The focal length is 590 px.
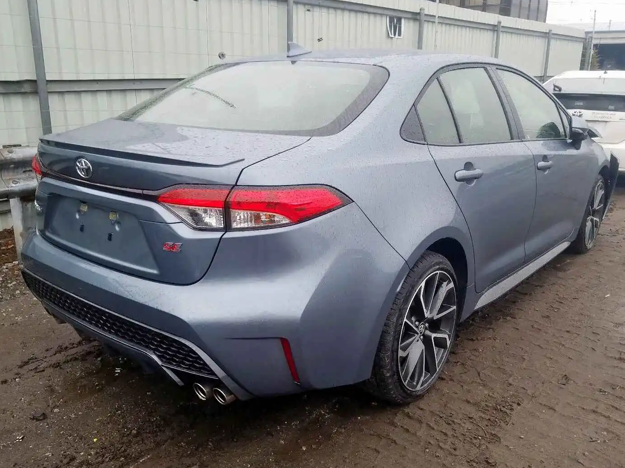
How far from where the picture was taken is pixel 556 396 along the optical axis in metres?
2.95

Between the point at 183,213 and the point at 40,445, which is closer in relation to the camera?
the point at 183,213

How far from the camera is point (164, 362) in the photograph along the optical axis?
7.40ft

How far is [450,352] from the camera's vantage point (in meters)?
3.39

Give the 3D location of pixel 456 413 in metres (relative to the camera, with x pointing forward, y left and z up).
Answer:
(2.79, -0.68, -0.85)

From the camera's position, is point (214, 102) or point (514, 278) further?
point (514, 278)

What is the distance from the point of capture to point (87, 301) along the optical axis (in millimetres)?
2384

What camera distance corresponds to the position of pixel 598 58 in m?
32.7

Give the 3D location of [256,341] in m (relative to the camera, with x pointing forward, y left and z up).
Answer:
(2.11, 0.20, -0.39)

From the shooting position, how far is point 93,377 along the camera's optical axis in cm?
303

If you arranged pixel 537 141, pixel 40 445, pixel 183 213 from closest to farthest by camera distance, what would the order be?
1. pixel 183 213
2. pixel 40 445
3. pixel 537 141

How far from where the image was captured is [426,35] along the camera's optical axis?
11228 millimetres

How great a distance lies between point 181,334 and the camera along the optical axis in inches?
83.0

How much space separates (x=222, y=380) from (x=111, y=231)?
2.40 feet

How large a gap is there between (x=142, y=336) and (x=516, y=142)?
8.02 ft

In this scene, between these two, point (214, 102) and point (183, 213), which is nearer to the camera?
point (183, 213)

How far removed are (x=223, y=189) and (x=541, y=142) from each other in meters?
2.55

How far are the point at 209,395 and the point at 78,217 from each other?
0.92m

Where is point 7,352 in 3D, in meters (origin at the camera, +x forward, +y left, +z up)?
(3.30, 1.72, -0.67)

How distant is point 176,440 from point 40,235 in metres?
1.13

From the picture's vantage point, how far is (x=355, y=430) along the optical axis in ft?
8.67

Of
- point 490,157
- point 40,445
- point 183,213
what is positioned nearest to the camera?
point 183,213

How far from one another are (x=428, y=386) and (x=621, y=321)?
1733 millimetres
